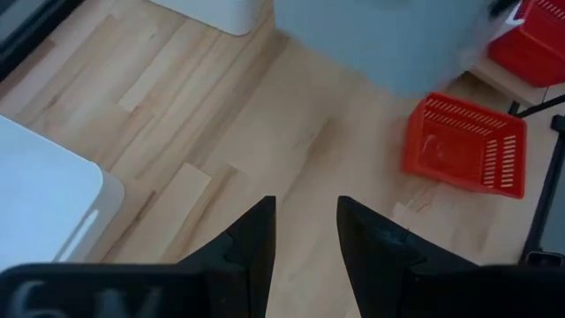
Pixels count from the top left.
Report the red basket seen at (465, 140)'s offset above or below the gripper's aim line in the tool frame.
Down by 2.4 inches

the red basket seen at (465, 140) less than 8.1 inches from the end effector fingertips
No

